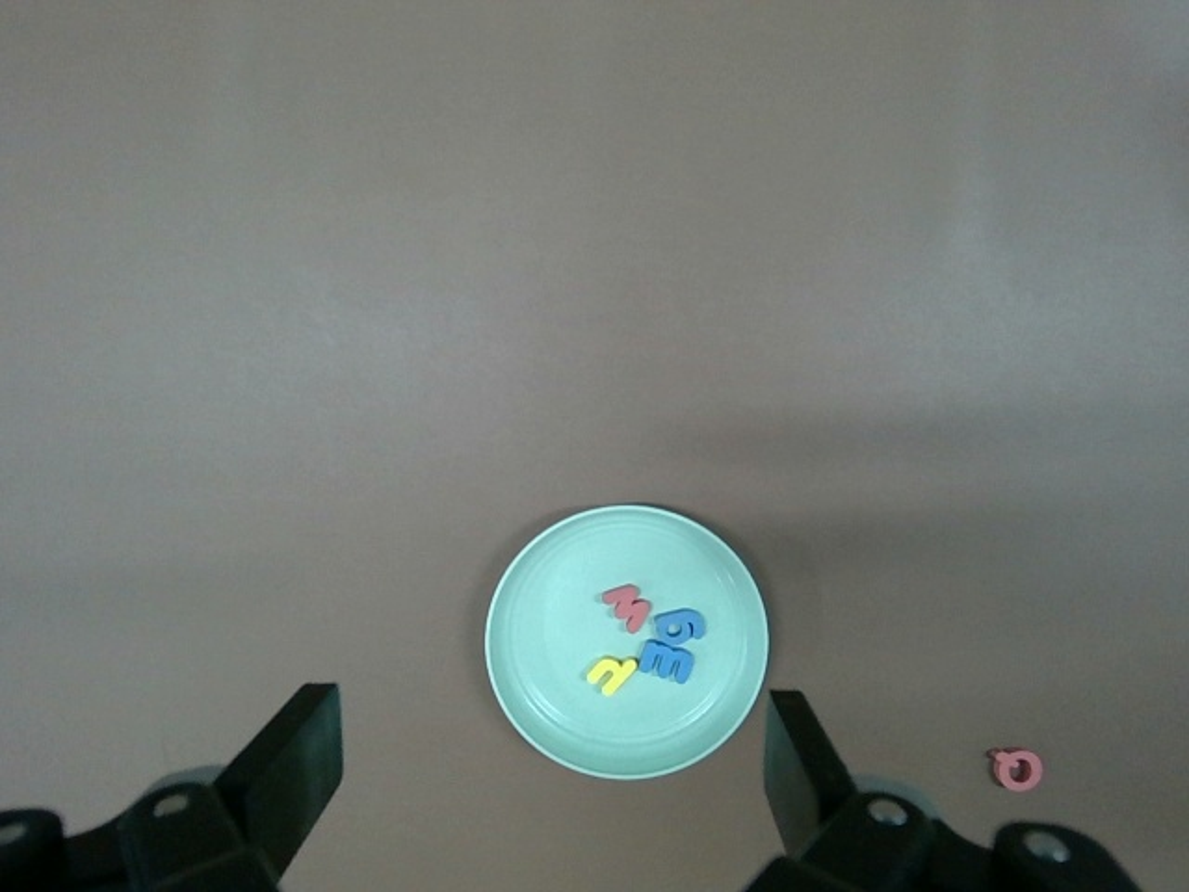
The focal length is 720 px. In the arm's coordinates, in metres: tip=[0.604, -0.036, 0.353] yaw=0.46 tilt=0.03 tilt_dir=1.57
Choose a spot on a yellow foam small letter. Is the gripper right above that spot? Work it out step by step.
Yellow foam small letter: at (614, 668)
Spot straight below the gripper: (579, 515)
Offset right in the image ≈ 0.023 m
Offset up in the image ≈ -0.115 m
Image right, in the arm's axes = (cos(yaw), sin(yaw)) = (cos(0.46), sin(0.46)) = (0.896, 0.444)
Image up, in the arm's axes = (-sin(yaw), cos(yaw)) = (-0.444, 0.896)
Move = offset right × image right + offset up × image up = 0.023 × (0.896, 0.444) + (-0.115) × (-0.444, 0.896) = (0.072, -0.093) m
New position = tip + move = (0.604, -0.036) + (0.072, -0.093) = (0.676, -0.129) m
Length of the move = √(0.072² + (-0.093)²) = 0.118 m
Lined up (within 0.02 m)? 0.118 ≥ 0.02, so no
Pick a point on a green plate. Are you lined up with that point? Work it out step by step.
Green plate: at (550, 623)
Spot straight below the gripper: (579, 515)
Offset right in the image ≈ -0.023 m
Offset up in the image ≈ -0.082 m
Image right, in the arm's axes = (cos(yaw), sin(yaw)) = (cos(0.46), sin(0.46)) = (0.896, 0.444)
Image up, in the arm's axes = (-sin(yaw), cos(yaw)) = (-0.444, 0.896)
Move = offset right × image right + offset up × image up = -0.023 × (0.896, 0.444) + (-0.082) × (-0.444, 0.896) = (0.016, -0.084) m
New position = tip + move = (0.604, -0.036) + (0.016, -0.084) = (0.620, -0.120) m
Length of the move = √(0.016² + (-0.084)²) = 0.086 m
Lined up (within 0.02 m)? 0.086 ≥ 0.02, so no
